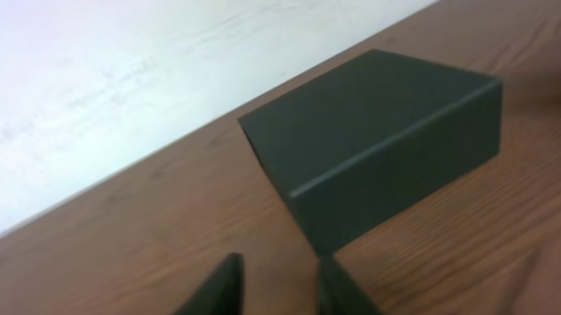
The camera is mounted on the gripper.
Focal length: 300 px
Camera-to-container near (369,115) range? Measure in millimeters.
274
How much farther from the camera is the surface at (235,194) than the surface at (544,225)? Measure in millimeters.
171
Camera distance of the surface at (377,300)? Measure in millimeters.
223
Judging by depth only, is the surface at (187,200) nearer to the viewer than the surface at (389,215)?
no
